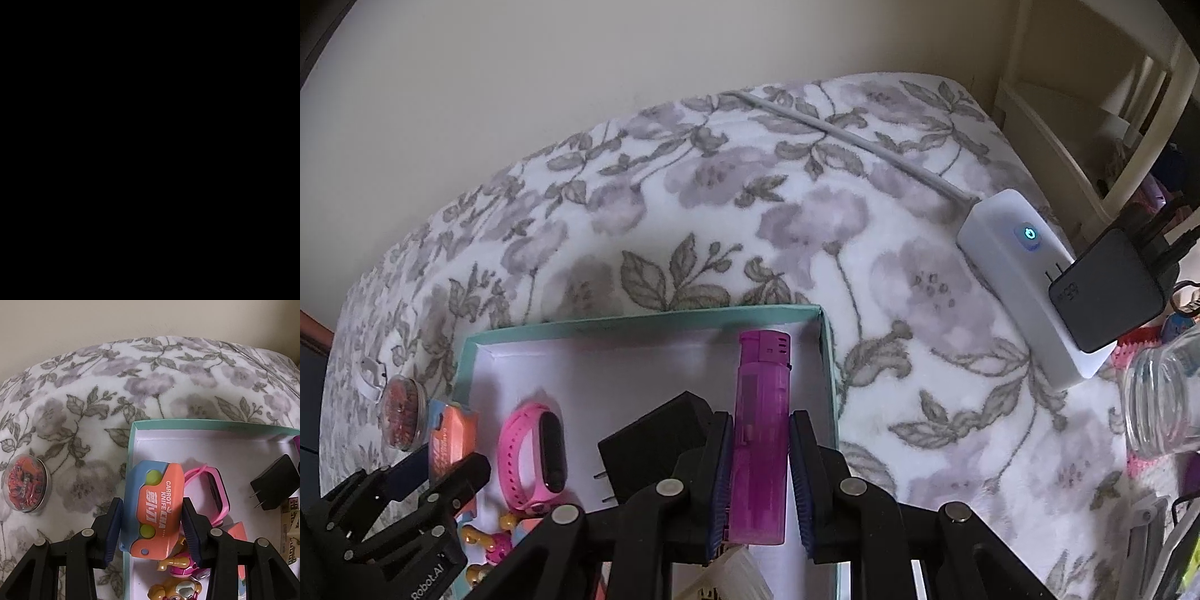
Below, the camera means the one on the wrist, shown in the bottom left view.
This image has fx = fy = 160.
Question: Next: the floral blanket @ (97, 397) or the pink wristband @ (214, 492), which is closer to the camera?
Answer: the pink wristband

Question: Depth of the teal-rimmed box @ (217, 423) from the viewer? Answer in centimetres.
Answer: 16 centimetres

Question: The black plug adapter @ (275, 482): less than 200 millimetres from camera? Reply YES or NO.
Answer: YES

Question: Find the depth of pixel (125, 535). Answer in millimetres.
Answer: 96 millimetres

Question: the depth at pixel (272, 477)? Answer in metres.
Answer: 0.13 metres

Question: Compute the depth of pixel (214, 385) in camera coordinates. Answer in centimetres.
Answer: 21 centimetres

